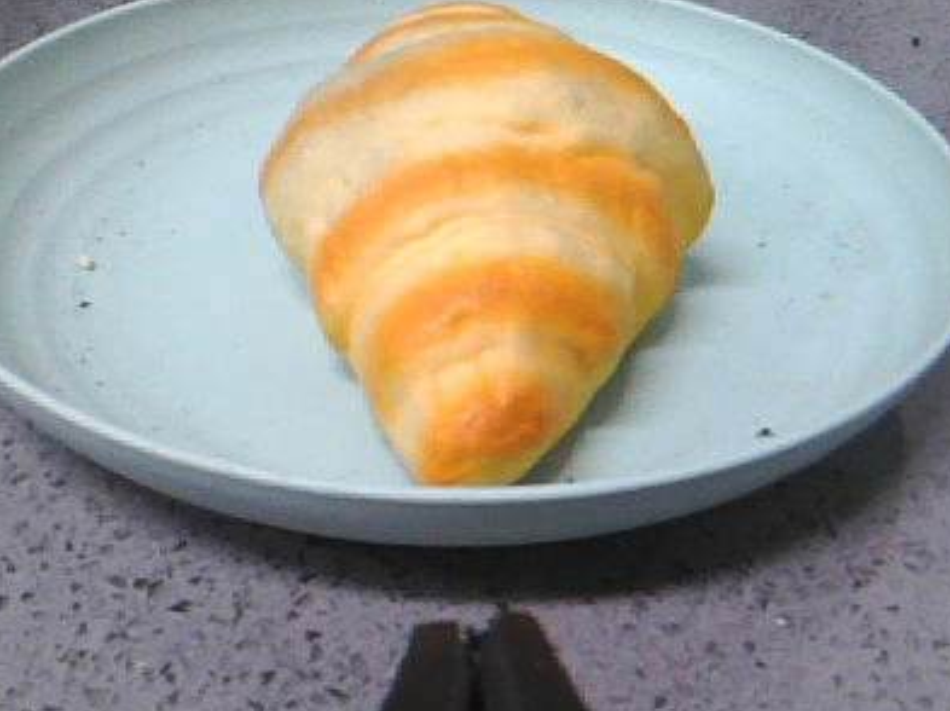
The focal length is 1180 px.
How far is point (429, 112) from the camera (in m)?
0.204
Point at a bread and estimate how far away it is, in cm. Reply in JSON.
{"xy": [489, 221], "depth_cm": 19.3}
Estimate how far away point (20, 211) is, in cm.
24.5
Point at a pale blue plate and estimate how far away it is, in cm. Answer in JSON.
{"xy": [71, 291], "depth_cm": 23.3}
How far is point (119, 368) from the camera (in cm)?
21.7
